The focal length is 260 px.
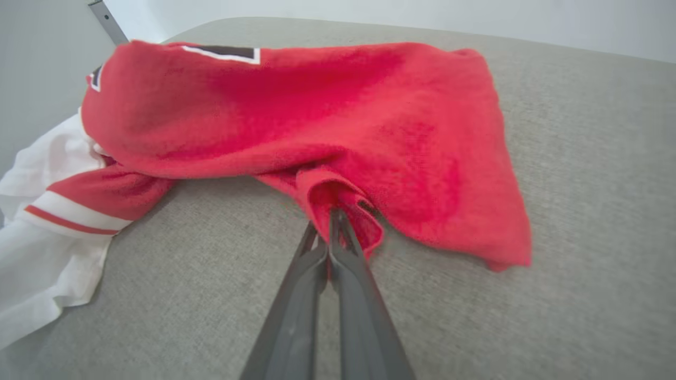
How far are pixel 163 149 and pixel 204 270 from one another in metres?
0.064

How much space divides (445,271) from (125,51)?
0.163m

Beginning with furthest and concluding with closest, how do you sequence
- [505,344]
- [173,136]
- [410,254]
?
1. [173,136]
2. [410,254]
3. [505,344]

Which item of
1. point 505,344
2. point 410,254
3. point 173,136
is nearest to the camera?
point 505,344

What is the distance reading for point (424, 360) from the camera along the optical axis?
0.085 m

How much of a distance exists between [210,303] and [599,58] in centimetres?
29.2

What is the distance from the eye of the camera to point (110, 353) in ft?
0.369

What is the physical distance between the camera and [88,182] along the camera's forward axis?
0.427ft

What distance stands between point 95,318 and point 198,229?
0.066 metres

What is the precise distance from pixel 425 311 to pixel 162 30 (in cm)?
117.5

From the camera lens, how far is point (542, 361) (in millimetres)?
77

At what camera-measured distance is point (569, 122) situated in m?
0.132

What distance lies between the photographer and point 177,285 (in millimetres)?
122

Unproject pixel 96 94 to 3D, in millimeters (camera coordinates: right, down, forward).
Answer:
(-120, -58, 123)

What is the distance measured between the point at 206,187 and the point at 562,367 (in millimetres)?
177

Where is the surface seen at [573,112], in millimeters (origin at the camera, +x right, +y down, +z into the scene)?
(130, -54, 136)

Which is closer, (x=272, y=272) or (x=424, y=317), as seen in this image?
(x=424, y=317)

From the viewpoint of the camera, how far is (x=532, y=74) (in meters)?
0.167

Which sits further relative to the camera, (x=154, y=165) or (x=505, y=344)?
(x=154, y=165)

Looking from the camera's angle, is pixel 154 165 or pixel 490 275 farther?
pixel 154 165

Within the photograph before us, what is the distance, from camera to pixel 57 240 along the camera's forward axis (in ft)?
0.406

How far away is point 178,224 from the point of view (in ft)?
0.470

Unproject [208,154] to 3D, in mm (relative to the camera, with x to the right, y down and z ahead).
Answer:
(-65, -28, 130)
